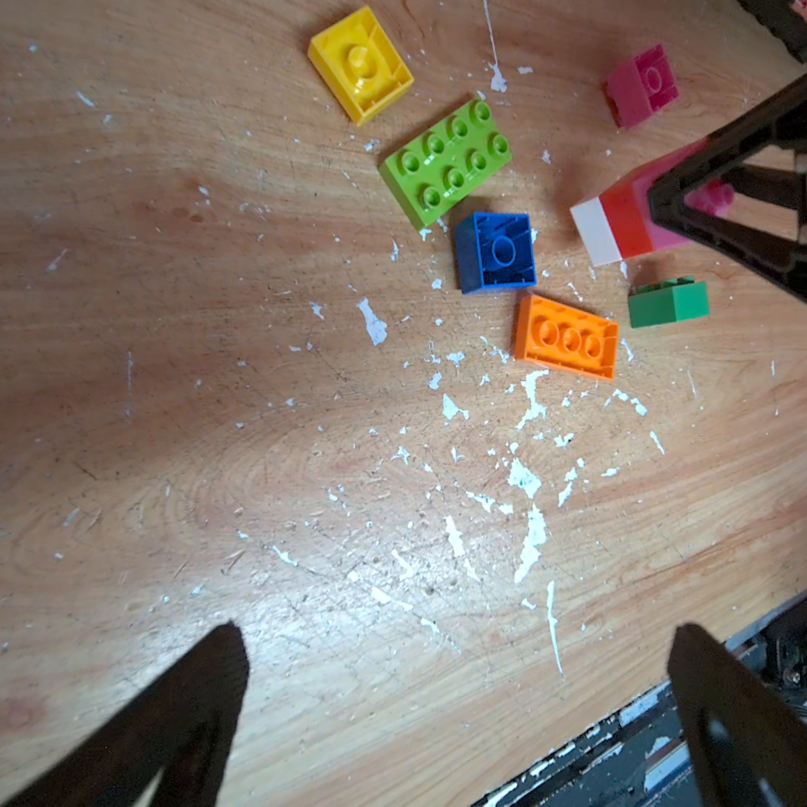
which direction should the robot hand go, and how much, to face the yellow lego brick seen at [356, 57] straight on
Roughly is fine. 0.04 meters left; 0.12 meters up.
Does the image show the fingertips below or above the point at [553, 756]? Above.
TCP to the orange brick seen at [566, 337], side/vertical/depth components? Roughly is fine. 0.06 meters right; 0.00 meters up; 0.17 meters forward.
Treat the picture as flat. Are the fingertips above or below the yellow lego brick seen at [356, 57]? Below.
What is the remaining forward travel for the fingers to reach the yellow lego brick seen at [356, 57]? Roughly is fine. 0.17 meters.
